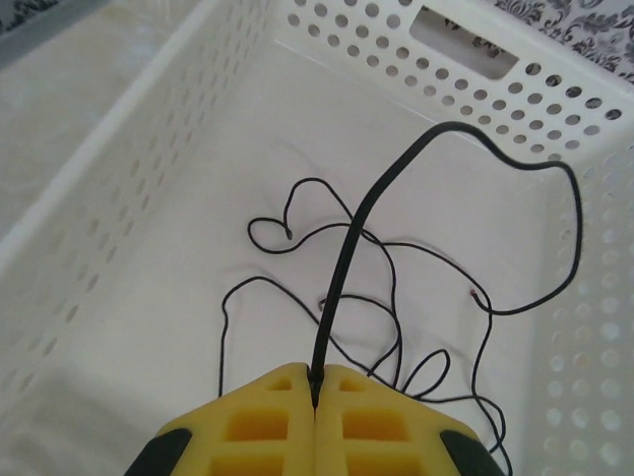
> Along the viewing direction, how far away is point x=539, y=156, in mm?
Approx. 285 mm
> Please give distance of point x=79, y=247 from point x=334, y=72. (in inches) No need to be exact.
Approx. 8 in
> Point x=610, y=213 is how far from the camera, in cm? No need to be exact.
Approx. 24 cm
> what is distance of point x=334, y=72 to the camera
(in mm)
Approx. 279 mm
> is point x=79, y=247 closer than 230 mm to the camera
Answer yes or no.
Yes
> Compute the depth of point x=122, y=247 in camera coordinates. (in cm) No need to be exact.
Approx. 19 cm
